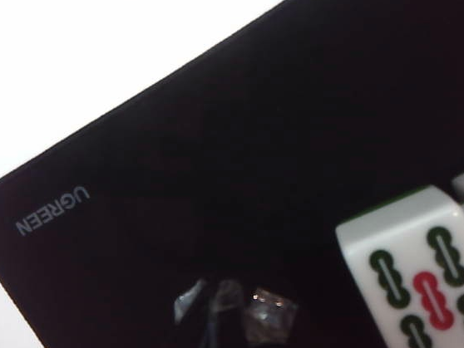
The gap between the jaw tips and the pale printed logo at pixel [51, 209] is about 9.6cm.
